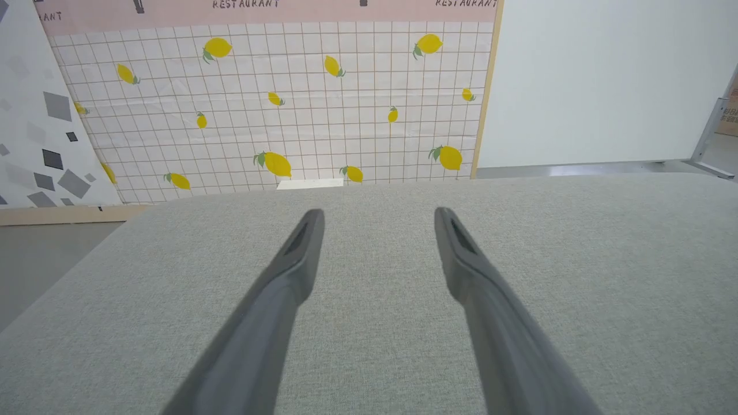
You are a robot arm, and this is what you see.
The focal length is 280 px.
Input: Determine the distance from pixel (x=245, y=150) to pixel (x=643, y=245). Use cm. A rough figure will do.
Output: 97 cm
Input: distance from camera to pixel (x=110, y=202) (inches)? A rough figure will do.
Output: 39 in, roughly.
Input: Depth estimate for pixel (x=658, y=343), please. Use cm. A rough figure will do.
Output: 21 cm or so.
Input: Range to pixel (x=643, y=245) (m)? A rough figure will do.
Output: The depth is 0.30 m.
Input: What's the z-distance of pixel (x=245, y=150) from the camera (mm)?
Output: I'd say 937 mm.
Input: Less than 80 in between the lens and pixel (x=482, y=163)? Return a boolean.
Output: true
